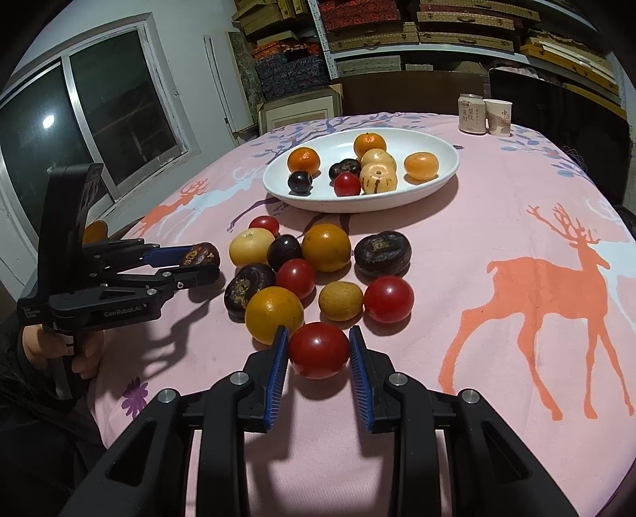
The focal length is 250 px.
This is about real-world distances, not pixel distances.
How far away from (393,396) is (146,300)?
0.468 feet

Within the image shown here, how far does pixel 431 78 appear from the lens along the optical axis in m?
0.904

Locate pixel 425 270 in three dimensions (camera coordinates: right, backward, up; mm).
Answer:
(80, -174, 1)

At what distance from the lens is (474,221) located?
0.654ft

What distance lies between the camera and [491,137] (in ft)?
1.232

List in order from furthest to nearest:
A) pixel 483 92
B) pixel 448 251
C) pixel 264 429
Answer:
pixel 483 92
pixel 448 251
pixel 264 429

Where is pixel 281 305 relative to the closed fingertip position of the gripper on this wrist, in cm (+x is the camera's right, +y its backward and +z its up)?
(-2.4, -1.5, 1.6)

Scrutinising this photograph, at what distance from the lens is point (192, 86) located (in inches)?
41.32

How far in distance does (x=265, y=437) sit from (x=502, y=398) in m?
0.134

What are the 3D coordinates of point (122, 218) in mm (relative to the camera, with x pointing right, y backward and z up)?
(-1068, -979, 286)

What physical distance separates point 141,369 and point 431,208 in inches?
12.38

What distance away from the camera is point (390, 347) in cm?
13.9

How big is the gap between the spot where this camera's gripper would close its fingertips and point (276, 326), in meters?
0.030

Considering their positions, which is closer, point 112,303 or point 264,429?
point 264,429

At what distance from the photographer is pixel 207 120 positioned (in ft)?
4.096

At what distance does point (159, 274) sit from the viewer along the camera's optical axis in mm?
150

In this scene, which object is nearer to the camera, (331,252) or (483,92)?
(331,252)

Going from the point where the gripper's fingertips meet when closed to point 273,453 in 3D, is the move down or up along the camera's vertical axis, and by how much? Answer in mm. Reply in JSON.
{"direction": "down", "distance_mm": 62}

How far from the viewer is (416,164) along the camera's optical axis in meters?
0.243

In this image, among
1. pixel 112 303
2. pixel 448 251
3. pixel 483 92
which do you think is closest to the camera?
pixel 112 303

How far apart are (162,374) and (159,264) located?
0.333ft

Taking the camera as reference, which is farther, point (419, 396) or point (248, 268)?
point (248, 268)

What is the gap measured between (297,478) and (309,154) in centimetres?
33.7

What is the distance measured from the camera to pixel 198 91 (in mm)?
1100

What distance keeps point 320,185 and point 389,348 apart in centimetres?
23.1

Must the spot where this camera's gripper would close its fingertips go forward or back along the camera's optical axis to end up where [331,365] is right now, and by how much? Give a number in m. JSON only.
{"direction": "back", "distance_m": 0.023}

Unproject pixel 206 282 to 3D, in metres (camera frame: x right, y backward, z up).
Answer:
(-0.094, -0.188, -0.010)
